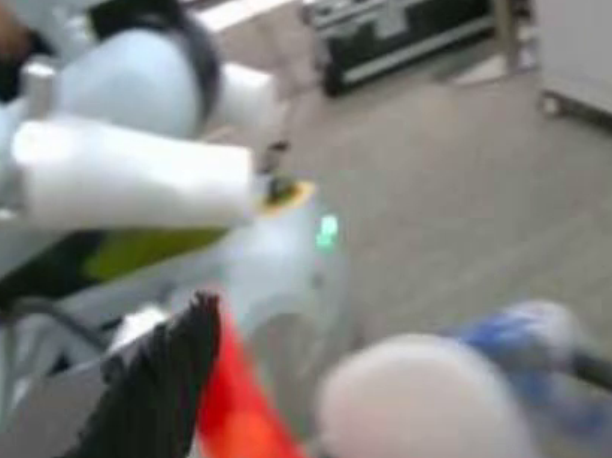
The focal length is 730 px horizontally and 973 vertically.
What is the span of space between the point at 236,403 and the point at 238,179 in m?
0.60

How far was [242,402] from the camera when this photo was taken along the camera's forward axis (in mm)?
310

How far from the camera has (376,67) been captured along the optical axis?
2.81 metres

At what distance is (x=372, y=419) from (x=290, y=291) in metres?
0.73

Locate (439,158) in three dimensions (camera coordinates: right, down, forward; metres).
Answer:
(0.348, -0.137, 1.890)

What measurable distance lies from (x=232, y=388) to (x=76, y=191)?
2.044 feet

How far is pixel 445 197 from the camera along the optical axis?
1653 millimetres

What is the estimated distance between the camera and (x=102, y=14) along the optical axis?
1042mm

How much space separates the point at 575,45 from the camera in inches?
63.94

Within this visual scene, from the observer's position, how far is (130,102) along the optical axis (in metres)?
0.99

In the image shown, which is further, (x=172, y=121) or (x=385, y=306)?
(x=385, y=306)

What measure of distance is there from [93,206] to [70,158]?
0.04 metres

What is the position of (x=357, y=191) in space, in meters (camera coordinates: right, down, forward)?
(0.137, -0.070, 1.908)

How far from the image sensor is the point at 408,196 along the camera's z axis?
1757 millimetres

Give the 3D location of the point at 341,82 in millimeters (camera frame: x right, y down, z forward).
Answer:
(142, -407, 2818)

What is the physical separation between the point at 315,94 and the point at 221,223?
2.10 meters

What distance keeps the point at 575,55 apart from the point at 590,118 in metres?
0.14

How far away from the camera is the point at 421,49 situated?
2.81 metres

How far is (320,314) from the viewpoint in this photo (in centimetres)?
103.9
